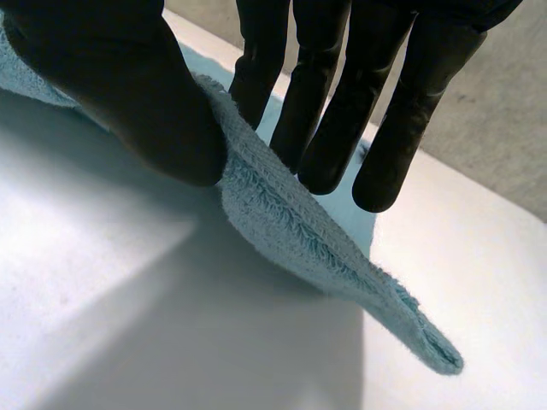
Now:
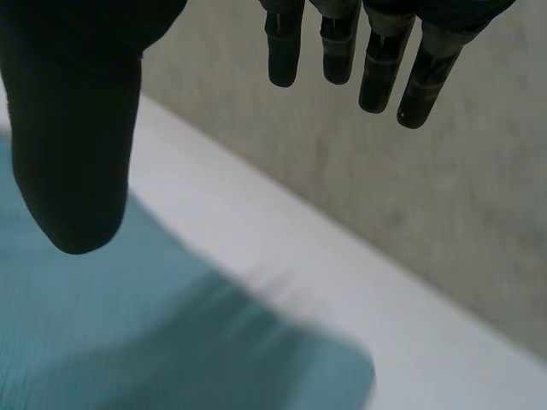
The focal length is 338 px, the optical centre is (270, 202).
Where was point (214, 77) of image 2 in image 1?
out of view
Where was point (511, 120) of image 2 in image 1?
out of view
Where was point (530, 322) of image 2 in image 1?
[468, 146]
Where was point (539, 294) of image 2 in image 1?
[477, 117]
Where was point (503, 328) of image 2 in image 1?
[446, 155]
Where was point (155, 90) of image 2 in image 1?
out of view
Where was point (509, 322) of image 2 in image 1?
[451, 149]
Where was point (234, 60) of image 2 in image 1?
out of view
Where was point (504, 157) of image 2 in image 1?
out of view
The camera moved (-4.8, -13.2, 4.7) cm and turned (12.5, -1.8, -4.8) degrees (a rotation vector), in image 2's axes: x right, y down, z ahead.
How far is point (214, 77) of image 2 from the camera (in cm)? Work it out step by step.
Match in image 1: out of view, so can't triangulate
Depth ~ 73.1 cm
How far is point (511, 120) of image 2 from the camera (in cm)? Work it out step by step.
Match in image 1: out of view, so can't triangulate
Depth ~ 50.6 cm
